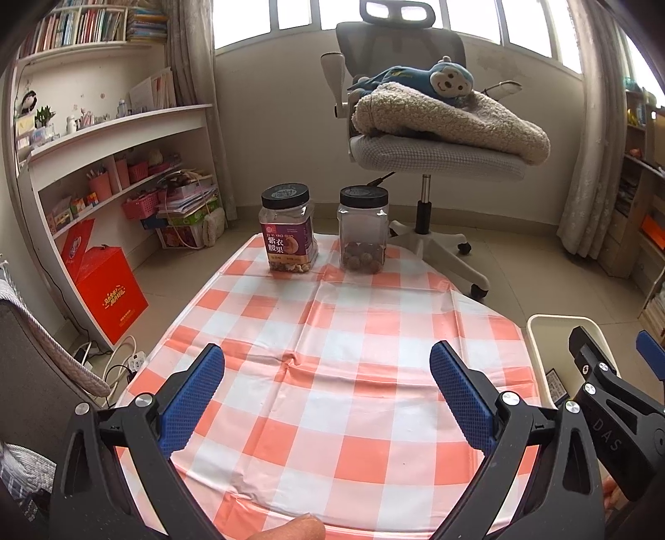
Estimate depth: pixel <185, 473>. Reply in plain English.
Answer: Pixel <185, 473> sits 20 cm from the camera.
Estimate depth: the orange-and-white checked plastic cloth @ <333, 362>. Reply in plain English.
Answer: The orange-and-white checked plastic cloth @ <333, 362> sits 35 cm from the camera.
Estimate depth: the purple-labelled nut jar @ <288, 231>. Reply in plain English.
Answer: The purple-labelled nut jar @ <288, 231> sits 47 cm from the camera.
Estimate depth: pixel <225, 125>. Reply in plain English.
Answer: Pixel <225, 125> sits 117 cm from the camera.
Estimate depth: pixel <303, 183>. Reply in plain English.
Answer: Pixel <303, 183> sits 133 cm from the camera.
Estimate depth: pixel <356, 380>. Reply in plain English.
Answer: Pixel <356, 380> sits 32 cm from the camera.
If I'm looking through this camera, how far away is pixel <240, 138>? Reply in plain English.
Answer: The picture puts pixel <240, 138> at a depth of 121 cm.
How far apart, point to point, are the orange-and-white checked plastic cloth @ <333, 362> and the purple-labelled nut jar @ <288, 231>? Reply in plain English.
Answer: Measured point to point, the orange-and-white checked plastic cloth @ <333, 362> and the purple-labelled nut jar @ <288, 231> are 25 cm apart.
